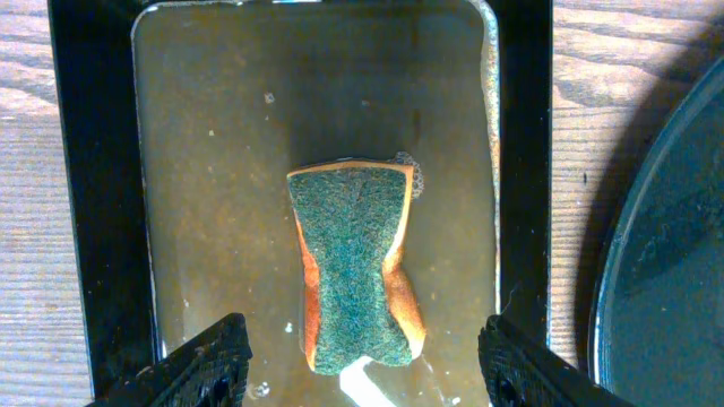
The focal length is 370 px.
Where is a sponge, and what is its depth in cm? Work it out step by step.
Pixel: (353, 266)
Edges: (350, 160), (371, 359)
Span in pixels = sqrt((371 - 350)**2 + (359 - 160)**2) = 200 px
True span ~ 8.4 cm
Depth = focal length * true span / span in pixels = 370 * 8.4 / 200 = 15.5 cm
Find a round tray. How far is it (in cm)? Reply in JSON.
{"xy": [668, 249], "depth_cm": 18.3}
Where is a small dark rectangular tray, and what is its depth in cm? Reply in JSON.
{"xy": [91, 226], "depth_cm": 14.4}
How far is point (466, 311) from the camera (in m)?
0.185
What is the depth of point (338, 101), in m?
0.174
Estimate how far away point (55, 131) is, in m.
0.176
